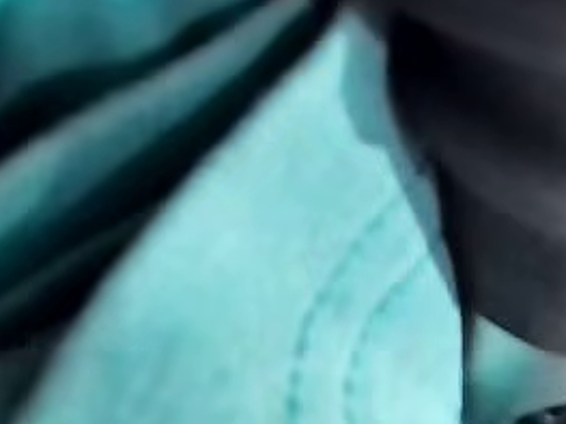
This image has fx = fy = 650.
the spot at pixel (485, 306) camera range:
0.07 metres
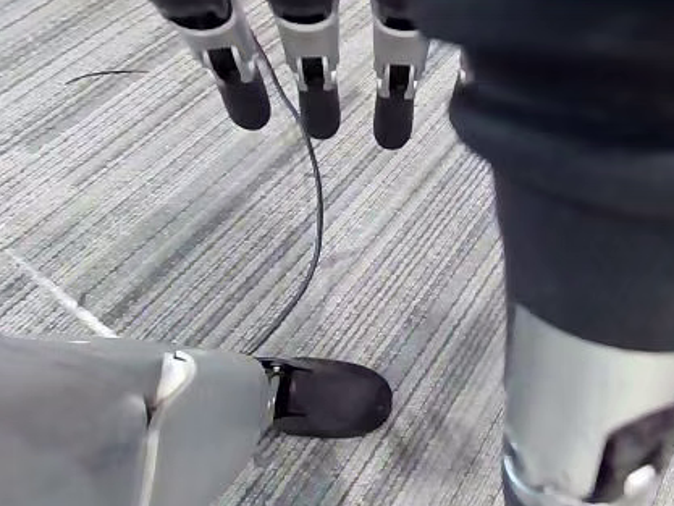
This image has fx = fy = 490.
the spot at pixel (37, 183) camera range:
0.53 metres
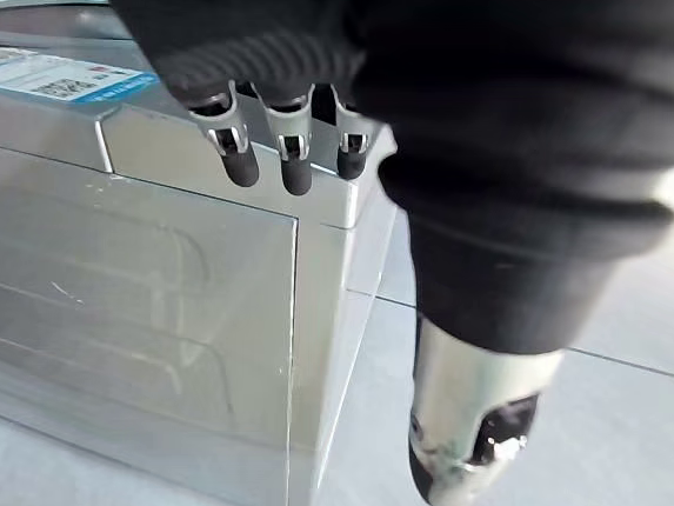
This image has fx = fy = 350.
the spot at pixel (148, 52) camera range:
0.06 metres
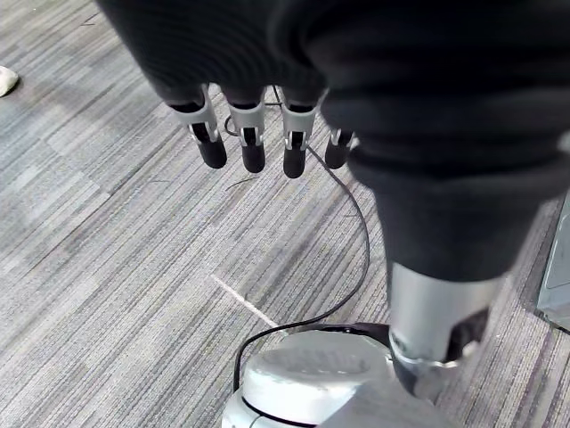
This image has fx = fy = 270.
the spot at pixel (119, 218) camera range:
0.60 metres
